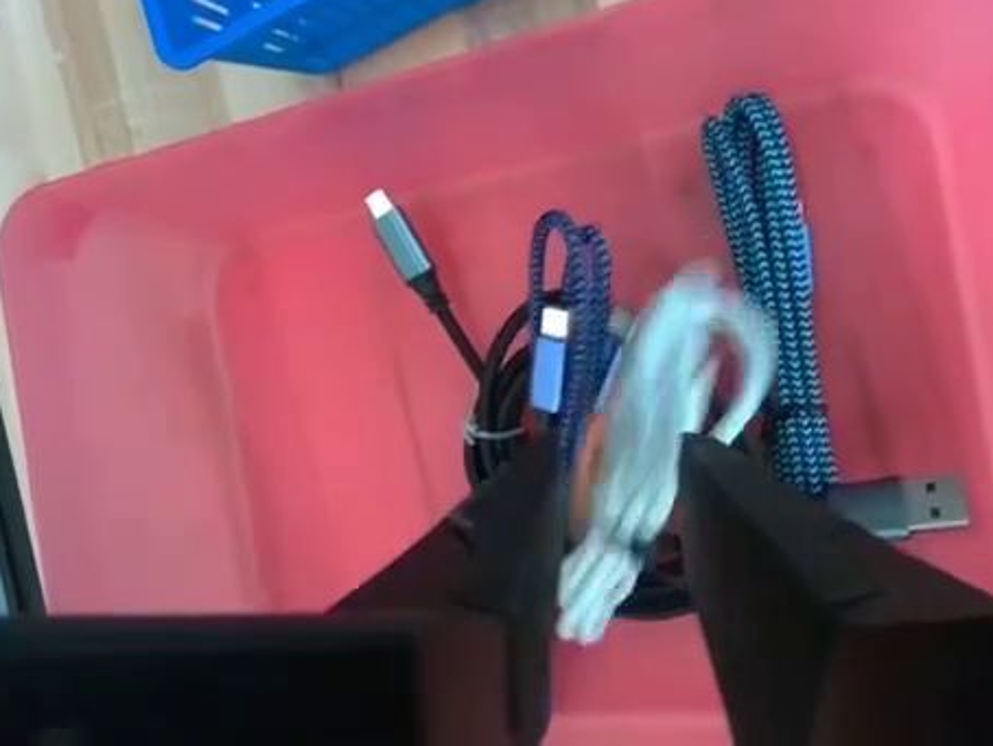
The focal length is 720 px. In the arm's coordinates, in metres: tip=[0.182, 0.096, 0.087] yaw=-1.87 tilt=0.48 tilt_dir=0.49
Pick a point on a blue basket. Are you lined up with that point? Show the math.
Blue basket: pixel (294, 14)
Going straight down, the gripper lands at: (725, 401)
Offset right in the picture ≈ -0.100 m
Offset up in the picture ≈ 0.101 m
Picture right, in the arm's axes = (cos(yaw), sin(yaw)) = (cos(-1.87), sin(-1.87)) = (-0.295, -0.956)
Picture up, in the arm's axes = (-sin(yaw), cos(yaw)) = (0.956, -0.295)
Move = offset right × picture right + offset up × picture up = -0.100 × (-0.295, -0.956) + 0.101 × (0.956, -0.295) = (0.126, 0.066) m
Goal = tip + move = (0.182, 0.096) + (0.126, 0.066) = (0.308, 0.162) m
Length of the move = √(0.126² + 0.066²) = 0.142 m
Lined up (within 0.02 m)? 0.142 ≥ 0.02, so no
